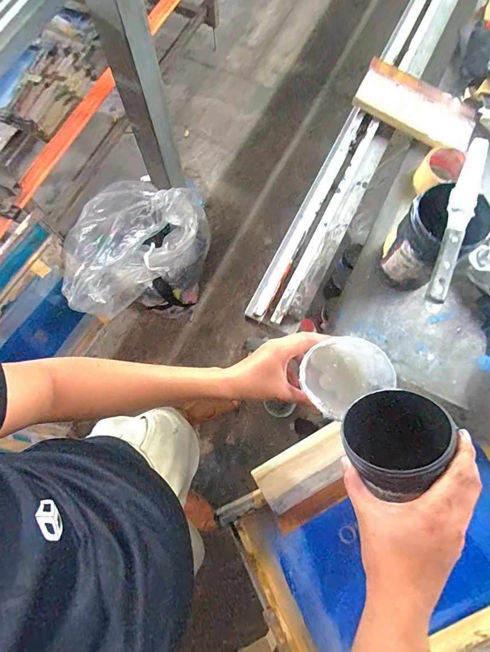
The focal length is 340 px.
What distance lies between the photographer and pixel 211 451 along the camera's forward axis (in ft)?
4.184

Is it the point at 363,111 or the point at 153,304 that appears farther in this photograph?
the point at 153,304

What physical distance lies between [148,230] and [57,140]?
399 millimetres

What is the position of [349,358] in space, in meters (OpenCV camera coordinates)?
(0.147, 0.047, 0.480)

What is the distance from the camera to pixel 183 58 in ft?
5.199

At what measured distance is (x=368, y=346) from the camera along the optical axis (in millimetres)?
444

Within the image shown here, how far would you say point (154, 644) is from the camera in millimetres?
267

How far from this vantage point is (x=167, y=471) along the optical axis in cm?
54.2

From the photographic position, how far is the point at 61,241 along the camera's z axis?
1206mm

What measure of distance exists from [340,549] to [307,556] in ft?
0.198

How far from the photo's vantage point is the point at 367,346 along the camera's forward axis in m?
0.446

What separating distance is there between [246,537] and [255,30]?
207.7cm

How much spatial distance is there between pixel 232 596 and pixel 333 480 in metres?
0.279

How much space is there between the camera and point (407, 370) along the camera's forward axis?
575 mm

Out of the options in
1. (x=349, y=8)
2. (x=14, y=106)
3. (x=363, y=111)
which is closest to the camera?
(x=363, y=111)

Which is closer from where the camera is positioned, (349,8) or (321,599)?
(321,599)

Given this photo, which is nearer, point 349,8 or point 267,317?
point 267,317

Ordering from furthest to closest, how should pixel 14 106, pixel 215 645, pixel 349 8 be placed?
pixel 349 8 → pixel 14 106 → pixel 215 645

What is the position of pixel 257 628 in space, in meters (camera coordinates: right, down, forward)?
(0.021, 0.530, 0.570)

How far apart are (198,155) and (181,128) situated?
13.1 cm

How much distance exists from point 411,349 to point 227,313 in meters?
0.924

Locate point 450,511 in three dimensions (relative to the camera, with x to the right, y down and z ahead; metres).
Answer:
(0.176, 0.161, 0.291)

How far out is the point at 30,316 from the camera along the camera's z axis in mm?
1199
